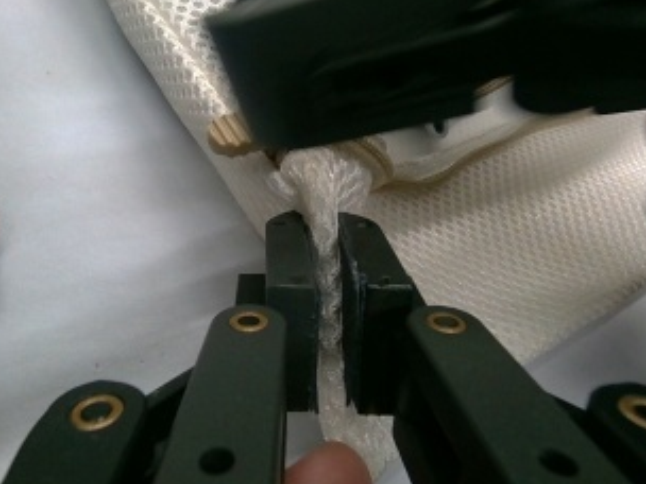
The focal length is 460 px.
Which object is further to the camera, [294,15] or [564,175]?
[564,175]

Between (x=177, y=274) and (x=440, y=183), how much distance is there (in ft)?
0.293

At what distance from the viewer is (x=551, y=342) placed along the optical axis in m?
0.147

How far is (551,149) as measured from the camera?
17.4cm

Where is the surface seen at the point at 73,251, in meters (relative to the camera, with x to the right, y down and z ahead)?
(-0.064, 0.002, 0.112)

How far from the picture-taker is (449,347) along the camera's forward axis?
68mm

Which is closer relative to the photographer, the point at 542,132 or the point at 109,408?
the point at 109,408

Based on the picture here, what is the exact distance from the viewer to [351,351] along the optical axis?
81mm

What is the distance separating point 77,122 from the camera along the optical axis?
0.133 m

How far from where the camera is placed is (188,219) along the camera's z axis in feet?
0.420

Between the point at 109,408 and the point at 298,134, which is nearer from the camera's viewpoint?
the point at 109,408

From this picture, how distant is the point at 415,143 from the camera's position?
0.483 ft

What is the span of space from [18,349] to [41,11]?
0.410 feet

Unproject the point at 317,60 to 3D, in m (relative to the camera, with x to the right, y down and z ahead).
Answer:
(-0.001, -0.028, 0.071)

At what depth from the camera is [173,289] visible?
0.379 feet

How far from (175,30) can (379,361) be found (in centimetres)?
9.2

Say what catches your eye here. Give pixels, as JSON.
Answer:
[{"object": "mesh bag", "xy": [513, 221]}]

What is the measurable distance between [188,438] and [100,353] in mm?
64
